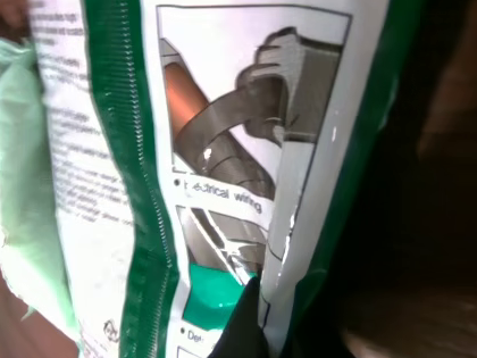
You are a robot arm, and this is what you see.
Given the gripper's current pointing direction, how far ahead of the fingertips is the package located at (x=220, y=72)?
2.0cm.
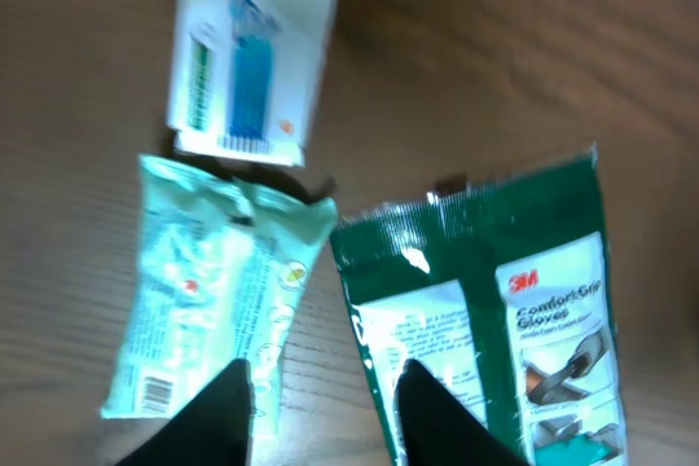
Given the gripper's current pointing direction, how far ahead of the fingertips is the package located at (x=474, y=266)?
10.6cm.
